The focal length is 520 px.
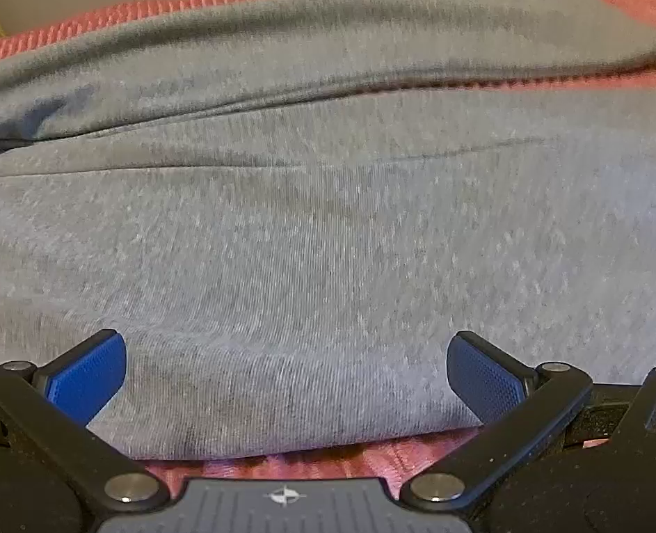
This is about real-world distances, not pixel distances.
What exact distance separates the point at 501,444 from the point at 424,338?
0.122 meters

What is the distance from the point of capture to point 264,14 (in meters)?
0.395

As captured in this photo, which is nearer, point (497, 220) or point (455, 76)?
point (497, 220)

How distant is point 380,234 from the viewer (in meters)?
0.238

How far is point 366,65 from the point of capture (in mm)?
341

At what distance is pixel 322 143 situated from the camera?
0.288 m

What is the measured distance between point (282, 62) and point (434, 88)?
111 millimetres

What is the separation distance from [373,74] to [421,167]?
101 mm

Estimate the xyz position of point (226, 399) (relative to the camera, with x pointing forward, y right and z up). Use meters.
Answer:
(0.174, -0.034, -0.046)

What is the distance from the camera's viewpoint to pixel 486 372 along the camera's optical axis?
10.8cm

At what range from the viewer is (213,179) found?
26.9cm

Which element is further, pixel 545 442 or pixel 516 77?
pixel 516 77

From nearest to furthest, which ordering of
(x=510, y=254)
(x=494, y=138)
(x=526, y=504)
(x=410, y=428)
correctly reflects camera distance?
1. (x=526, y=504)
2. (x=410, y=428)
3. (x=510, y=254)
4. (x=494, y=138)

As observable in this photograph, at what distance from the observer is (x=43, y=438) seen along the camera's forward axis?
2.57 inches

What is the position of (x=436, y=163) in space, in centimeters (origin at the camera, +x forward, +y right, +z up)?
(27.1, 5.9, 5.4)

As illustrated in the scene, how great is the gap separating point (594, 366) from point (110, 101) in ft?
1.073

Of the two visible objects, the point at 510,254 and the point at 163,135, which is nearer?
the point at 510,254

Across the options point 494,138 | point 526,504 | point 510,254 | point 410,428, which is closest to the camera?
point 526,504

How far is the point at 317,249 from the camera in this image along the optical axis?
0.234 m

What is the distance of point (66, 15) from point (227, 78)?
188.1 cm

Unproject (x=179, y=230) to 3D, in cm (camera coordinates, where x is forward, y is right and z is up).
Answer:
(24.4, -7.1, 1.7)

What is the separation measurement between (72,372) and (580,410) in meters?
0.099

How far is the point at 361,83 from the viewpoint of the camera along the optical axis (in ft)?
1.090
